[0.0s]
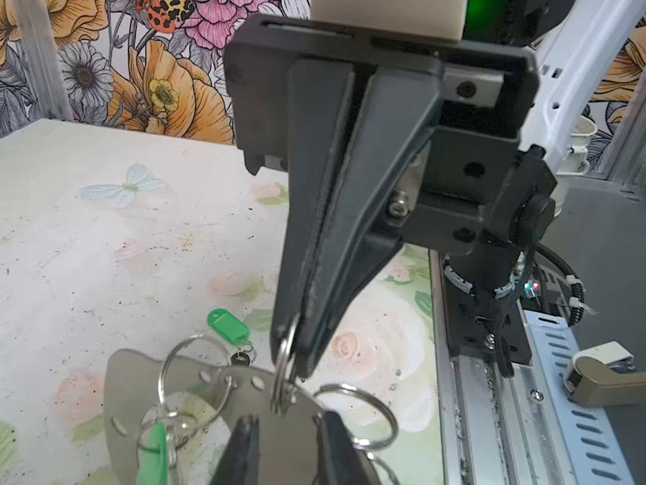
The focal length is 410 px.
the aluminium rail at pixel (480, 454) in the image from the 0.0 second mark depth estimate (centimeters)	33.3
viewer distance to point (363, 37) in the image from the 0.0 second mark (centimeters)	13.6
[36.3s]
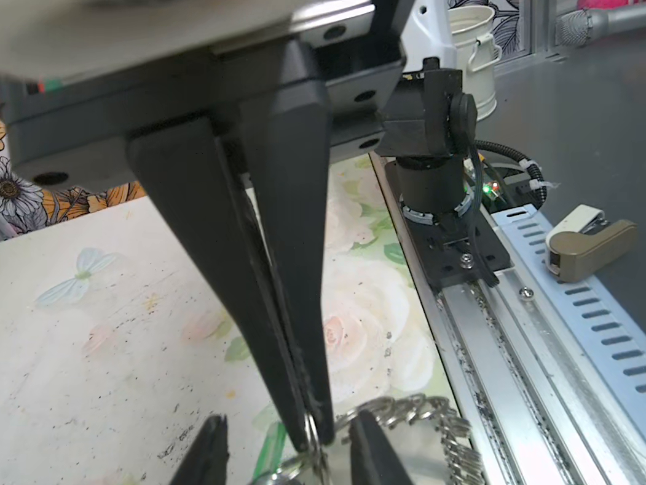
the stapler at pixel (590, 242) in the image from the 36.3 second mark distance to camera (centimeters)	33.4
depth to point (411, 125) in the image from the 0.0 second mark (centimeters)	11.5
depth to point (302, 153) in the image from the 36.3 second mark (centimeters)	9.2
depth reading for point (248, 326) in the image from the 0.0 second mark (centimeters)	40.3
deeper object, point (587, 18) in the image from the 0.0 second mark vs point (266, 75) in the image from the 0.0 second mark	point (587, 18) in the image from the 0.0 second mark
